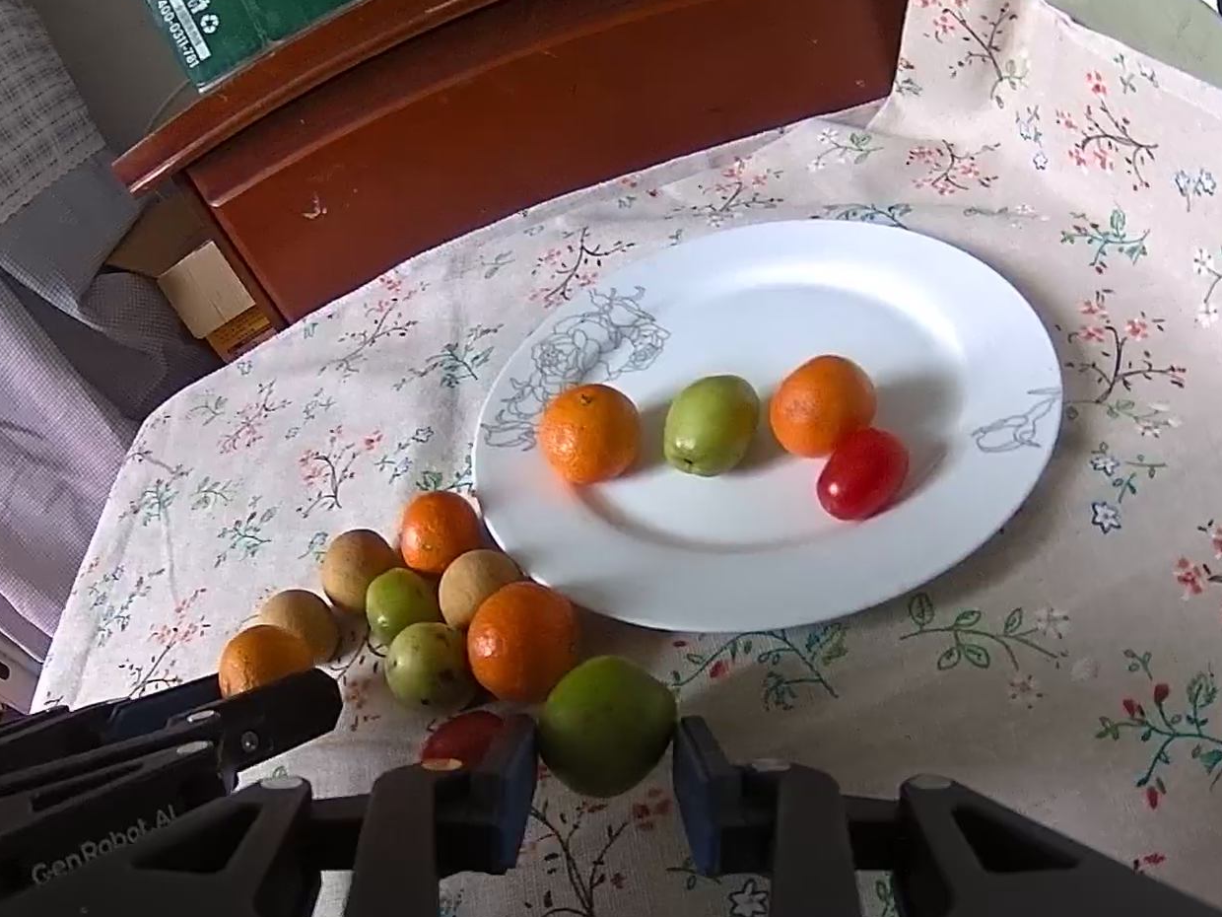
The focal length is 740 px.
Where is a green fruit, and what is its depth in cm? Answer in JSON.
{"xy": [607, 723], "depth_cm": 14.0}
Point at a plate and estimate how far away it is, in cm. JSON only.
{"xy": [672, 549], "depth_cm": 21.5}
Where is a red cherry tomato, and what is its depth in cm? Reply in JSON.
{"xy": [864, 473], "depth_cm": 19.1}
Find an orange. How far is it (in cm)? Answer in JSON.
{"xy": [826, 397], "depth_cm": 19.9}
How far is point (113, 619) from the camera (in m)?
0.321
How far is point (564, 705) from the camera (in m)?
0.144
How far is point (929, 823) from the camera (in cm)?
7.5
